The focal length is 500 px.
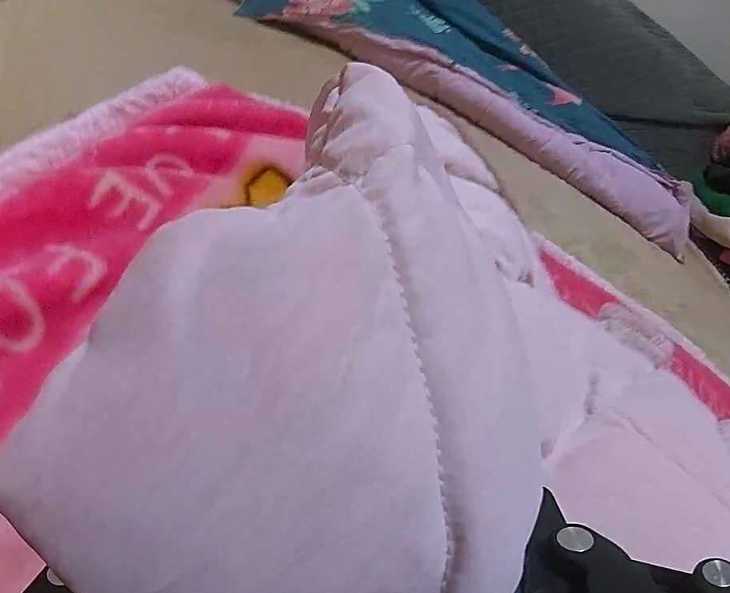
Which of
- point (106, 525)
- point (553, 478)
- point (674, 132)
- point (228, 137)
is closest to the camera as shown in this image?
point (106, 525)

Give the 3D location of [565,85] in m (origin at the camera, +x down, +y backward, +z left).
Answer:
(-0.573, -1.161, -0.528)

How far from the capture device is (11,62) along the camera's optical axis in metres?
0.42

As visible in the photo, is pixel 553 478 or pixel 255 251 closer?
pixel 255 251

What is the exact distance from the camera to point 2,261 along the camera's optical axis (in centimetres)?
21.4

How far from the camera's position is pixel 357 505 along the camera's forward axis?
2.27 inches

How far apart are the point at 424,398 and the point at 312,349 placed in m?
0.02

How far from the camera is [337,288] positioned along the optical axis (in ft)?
0.23

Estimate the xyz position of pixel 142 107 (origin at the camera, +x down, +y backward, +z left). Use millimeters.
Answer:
(-171, -389, 200)

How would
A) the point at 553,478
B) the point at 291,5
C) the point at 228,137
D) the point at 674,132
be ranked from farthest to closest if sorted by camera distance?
the point at 674,132
the point at 291,5
the point at 228,137
the point at 553,478

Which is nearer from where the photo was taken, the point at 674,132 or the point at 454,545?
the point at 454,545

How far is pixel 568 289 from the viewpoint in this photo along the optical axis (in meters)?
0.52

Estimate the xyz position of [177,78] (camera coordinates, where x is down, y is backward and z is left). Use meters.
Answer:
(-0.220, -0.438, 0.190)

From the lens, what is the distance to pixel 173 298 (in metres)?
0.07

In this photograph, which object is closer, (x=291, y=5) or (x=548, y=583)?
(x=548, y=583)

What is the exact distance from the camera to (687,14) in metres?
1.48

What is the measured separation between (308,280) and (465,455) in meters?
0.03

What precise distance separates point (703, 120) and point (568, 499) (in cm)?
203.6

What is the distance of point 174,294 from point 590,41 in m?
1.94

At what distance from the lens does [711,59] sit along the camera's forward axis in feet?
5.06

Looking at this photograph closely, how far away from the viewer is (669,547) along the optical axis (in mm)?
101

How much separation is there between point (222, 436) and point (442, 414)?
0.03 metres
